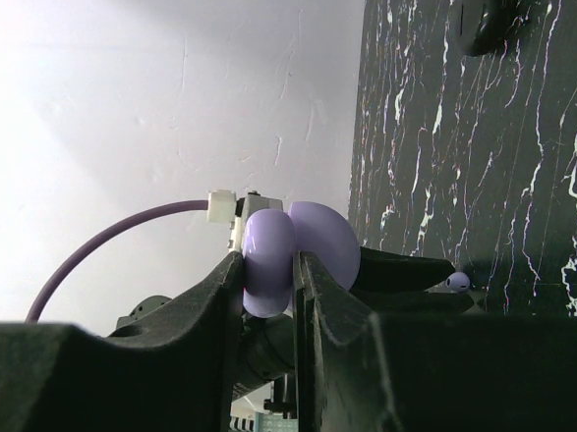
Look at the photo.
**Give the 3D distance separating the point at (335,49) and the point at (541,91).**
555mm

**What's the spatial distance between the point at (245,33) and the point at (266,234)?**
654mm

**Of the point at (266,234) and the point at (37,150), which lies nearer to the camera?**
the point at (266,234)

**The point at (541,91) vs the point at (364,232): is the first one nearer the camera?**
yep

**Tell me the distance from the viewpoint to the point at (245,33).**
700mm

**what depth is the point at (436,75) at**
354mm

**Where along the depth axis is the point at (335,49), counting from the camera?**
710mm

